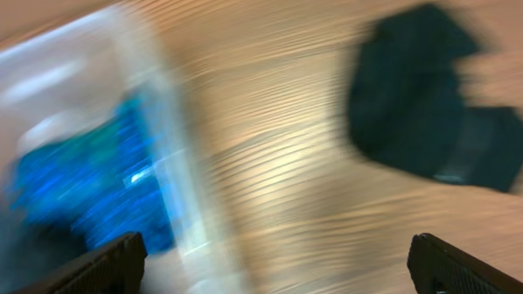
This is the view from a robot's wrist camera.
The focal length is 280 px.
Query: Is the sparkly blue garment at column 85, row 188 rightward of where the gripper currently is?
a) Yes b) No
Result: b) No
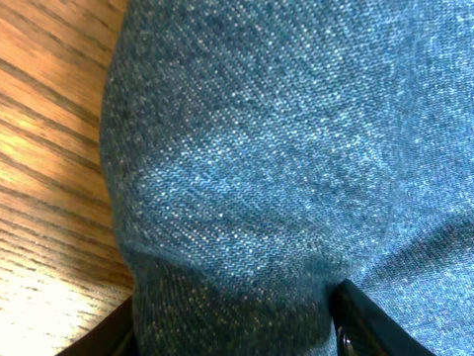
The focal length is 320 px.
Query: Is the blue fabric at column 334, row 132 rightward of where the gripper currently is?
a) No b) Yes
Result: b) Yes
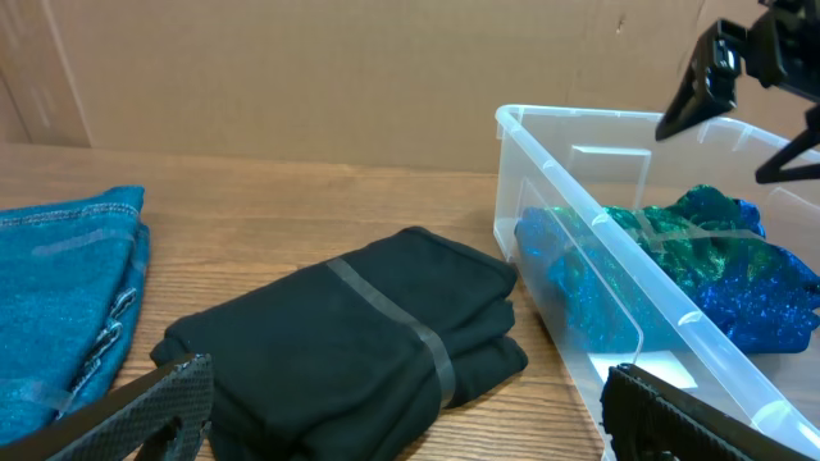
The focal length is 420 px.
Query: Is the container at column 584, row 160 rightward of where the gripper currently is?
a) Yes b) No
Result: a) Yes
